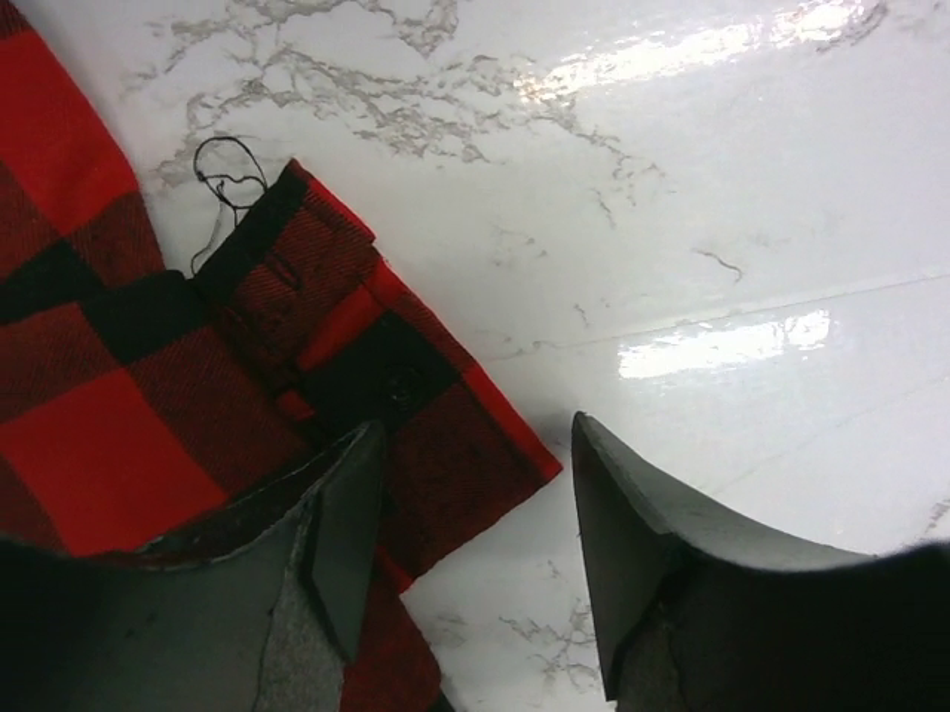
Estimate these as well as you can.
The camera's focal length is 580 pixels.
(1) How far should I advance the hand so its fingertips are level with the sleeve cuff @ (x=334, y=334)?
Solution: 0.6 inches.
